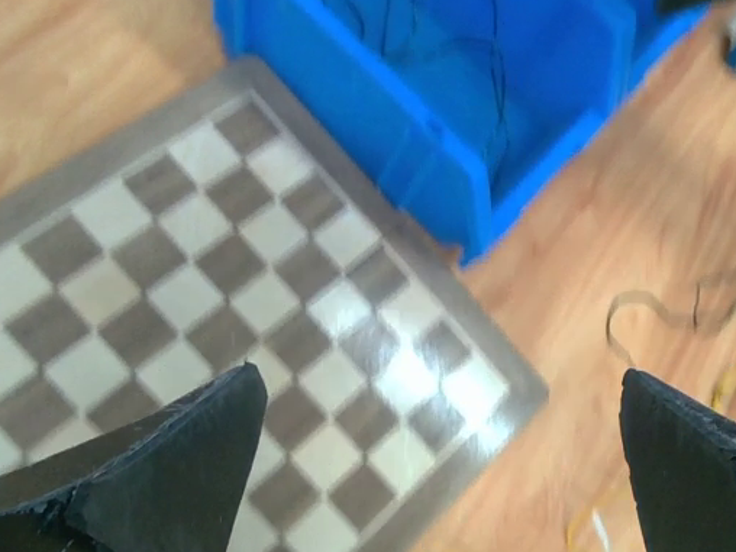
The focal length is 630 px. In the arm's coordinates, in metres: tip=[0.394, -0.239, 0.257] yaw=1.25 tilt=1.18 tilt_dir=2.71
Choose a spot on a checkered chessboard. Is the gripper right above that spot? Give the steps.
Checkered chessboard: pixel (213, 265)
Where the gripper would land: (334, 440)
Gap right in the picture ≈ -0.074 m
Gap up in the picture ≈ 0.092 m
Picture right, in the arm's axes = (cos(yaw), sin(yaw)) = (cos(1.25), sin(1.25)) = (0.315, 0.949)
Picture up, in the arm's axes = (-sin(yaw), cos(yaw)) = (-0.949, 0.315)
Move = gap right * picture right + gap up * picture up = -0.074 * (0.315, 0.949) + 0.092 * (-0.949, 0.315) = (-0.111, -0.041) m
Target = tip + move = (0.394, -0.239) + (-0.111, -0.041) = (0.283, -0.280) m
Distance to move = sqrt((-0.111)^2 + (-0.041)^2) = 0.118 m
Lined up (within 0.02 m)? 0.118 >= 0.02, so no
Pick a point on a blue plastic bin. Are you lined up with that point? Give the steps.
Blue plastic bin: pixel (404, 115)
Where the gripper would land: (334, 440)
Gap right in the picture ≈ 0.016 m
Gap up in the picture ≈ 0.156 m
Picture right, in the arm's axes = (cos(yaw), sin(yaw)) = (cos(1.25), sin(1.25)) = (0.315, 0.949)
Picture up, in the arm's axes = (-sin(yaw), cos(yaw)) = (-0.949, 0.315)
Move = gap right * picture right + gap up * picture up = 0.016 * (0.315, 0.949) + 0.156 * (-0.949, 0.315) = (-0.143, 0.064) m
Target = tip + move = (0.394, -0.239) + (-0.143, 0.064) = (0.251, -0.175) m
Distance to move = sqrt((-0.143)^2 + 0.064^2) = 0.157 m
Lined up (within 0.02 m)? 0.157 >= 0.02, so no
